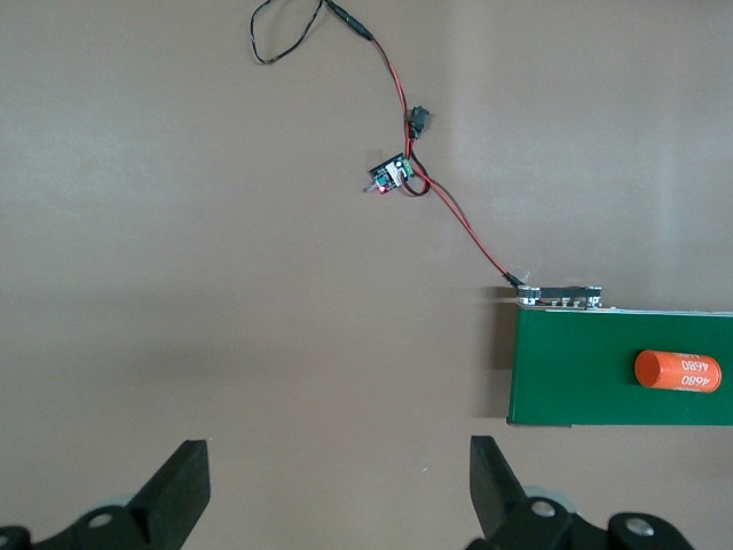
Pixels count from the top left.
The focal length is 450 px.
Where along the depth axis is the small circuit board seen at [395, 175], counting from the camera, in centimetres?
57.1 cm

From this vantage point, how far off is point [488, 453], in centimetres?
13.4 cm

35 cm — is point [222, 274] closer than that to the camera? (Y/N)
N

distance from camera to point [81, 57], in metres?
0.540 m

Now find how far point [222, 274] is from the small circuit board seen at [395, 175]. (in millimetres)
261 mm

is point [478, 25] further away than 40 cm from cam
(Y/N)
Y

